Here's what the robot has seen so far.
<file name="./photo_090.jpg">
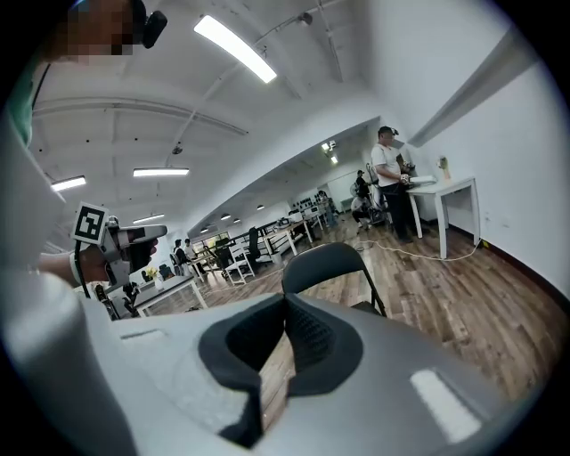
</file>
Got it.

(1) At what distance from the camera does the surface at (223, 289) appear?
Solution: about 2.8m
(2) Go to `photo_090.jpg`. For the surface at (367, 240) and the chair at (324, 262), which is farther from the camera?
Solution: the surface at (367, 240)
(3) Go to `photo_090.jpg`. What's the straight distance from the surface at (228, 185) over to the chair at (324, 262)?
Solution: about 4.0m
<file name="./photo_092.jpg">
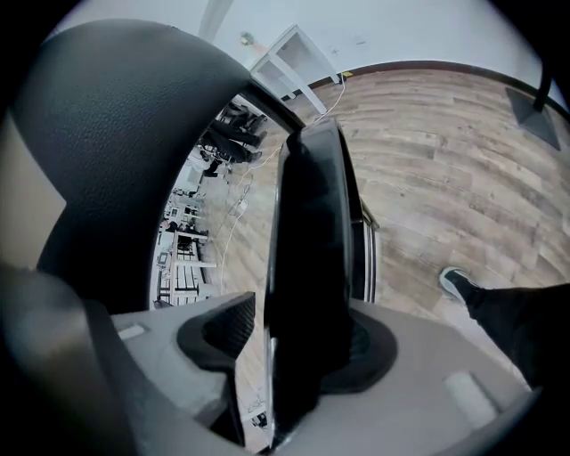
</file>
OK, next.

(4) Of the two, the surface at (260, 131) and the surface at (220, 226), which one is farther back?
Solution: the surface at (220, 226)
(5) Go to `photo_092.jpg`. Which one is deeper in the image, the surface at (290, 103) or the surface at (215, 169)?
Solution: the surface at (215, 169)
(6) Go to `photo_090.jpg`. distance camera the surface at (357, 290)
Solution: about 1.3m
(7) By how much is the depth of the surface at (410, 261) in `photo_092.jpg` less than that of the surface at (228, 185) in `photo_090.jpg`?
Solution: 3.3m
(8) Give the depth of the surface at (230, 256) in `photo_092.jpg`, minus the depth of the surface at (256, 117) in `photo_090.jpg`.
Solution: -0.8m
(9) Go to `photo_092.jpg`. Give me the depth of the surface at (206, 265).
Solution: about 2.1m
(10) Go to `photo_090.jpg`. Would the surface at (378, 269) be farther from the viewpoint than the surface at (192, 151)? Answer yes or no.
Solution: no
